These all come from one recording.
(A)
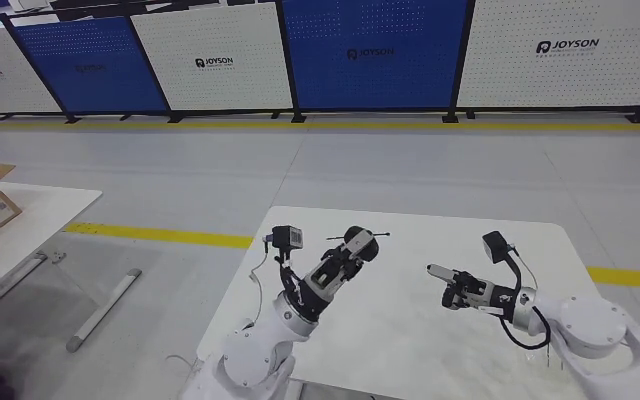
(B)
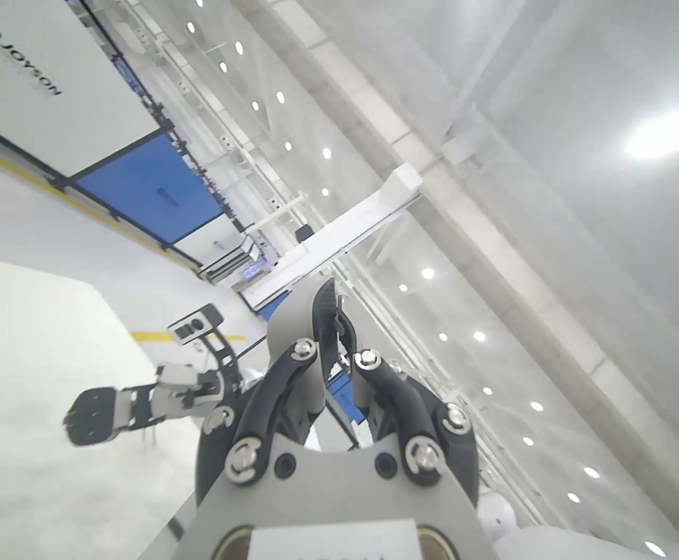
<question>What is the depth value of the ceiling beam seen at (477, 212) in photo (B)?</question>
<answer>Maybe 2.54 m.</answer>
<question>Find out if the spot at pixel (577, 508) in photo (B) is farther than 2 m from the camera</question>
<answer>yes</answer>
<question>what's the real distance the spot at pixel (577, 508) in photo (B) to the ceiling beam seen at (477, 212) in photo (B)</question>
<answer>Close to 5.22 m.</answer>
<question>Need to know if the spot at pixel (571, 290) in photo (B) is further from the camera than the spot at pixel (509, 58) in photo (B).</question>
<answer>yes</answer>
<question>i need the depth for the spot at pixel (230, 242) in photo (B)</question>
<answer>3.82 m from the camera.</answer>
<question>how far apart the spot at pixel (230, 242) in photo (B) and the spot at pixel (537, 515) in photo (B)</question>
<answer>I get 7.07 m.</answer>
